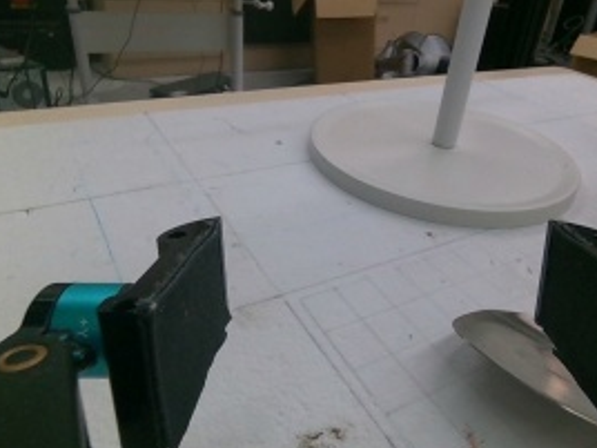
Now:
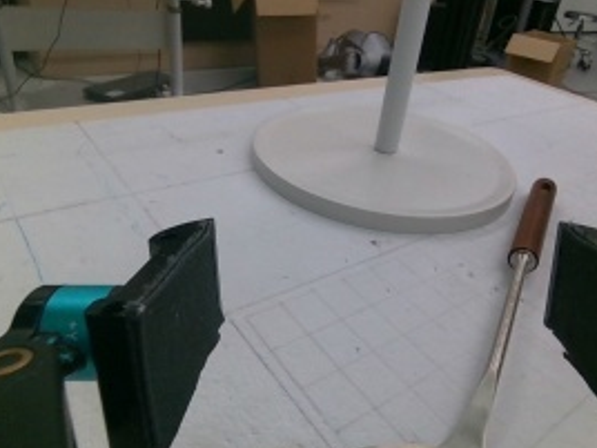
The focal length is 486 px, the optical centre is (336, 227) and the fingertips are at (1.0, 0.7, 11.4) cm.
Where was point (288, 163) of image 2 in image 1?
[345, 155]
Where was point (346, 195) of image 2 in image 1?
[402, 187]
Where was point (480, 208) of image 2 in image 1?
[540, 204]
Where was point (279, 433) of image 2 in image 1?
[330, 411]
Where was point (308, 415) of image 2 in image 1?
[359, 396]
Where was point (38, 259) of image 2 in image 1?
[109, 236]
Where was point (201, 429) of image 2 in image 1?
[255, 401]
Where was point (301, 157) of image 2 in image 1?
[358, 149]
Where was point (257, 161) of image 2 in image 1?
[314, 152]
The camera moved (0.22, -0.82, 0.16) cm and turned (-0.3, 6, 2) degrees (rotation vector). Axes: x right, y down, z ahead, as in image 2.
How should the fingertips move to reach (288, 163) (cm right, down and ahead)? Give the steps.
Match in image 1: (345, 155)
Lens distortion: small, but the parallax is too slight for a reliable depth
Depth by eye ≈ 35.0 cm
Right of the camera = (x − centre x) × depth / focal length = (288 − 336) × 35.0 / 486 = -3.5 cm
Down from the camera = (y − centre y) × depth / focal length = (163 − 227) × 35.0 / 486 = -4.6 cm
From the fingertips = (right, down, depth) − fingertips = (-3.5, -4.6, 35.0) − (1.0, 0.7, 11.4) = (-4.5, -5.3, 23.6) cm
Between the fingers? no
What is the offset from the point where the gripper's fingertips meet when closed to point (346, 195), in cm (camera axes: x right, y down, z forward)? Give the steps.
Match in image 1: (402, 187)
Lens distortion: small
Without the rotation = (402, 187) rotated by (0.3, -6, -2) degrees = (349, 183)
Parallax in y = 183 − 195 = -12 px
Pixels from centre = 183 − 227 = -44 px
Depth = (focal length × move down − pixels from centre × move ahead) / parallax = (486 × (-0.82) − (-44) × 0.16) / (-12) = (-398.52 − (-7.04)) / (-12) = -391.48 / (-12) = 32.6 cm
Right of the camera = (x − centre x) × depth / focal length = (346 − 336) × 32.6 / 486 = 0.7 cm
Down from the camera = (y − centre y) × depth / focal length = (195 − 227) × 32.6 / 486 = -2.1 cm
From the fingertips = (right, down, depth) − fingertips = (0.7, -2.1, 32.6) − (1.0, 0.7, 11.4) = (-0.3, -2.8, 21.2) cm
Between the fingers? no
